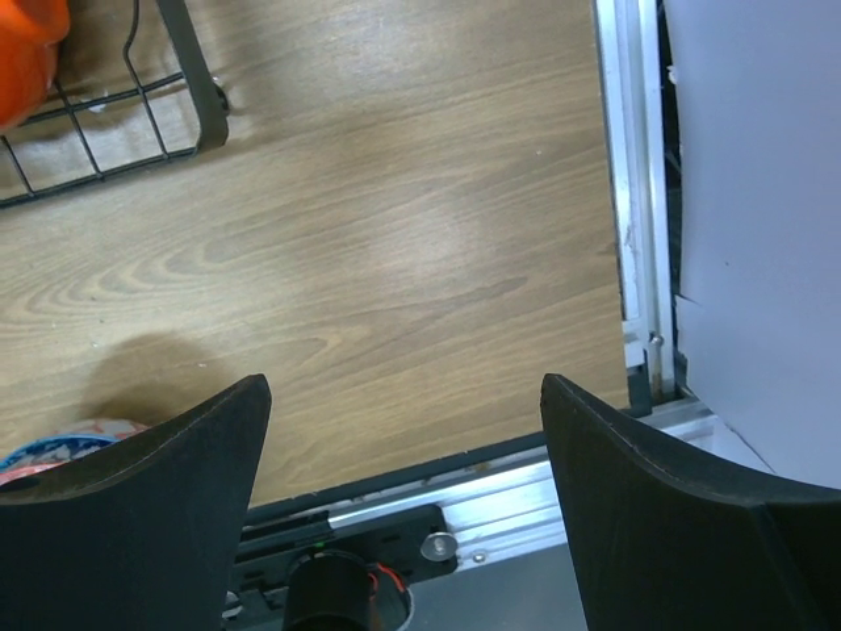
Operator: Hey, is the orange bowl at (33,25) within 20 inches of your fingertips right now?
Robot: Yes
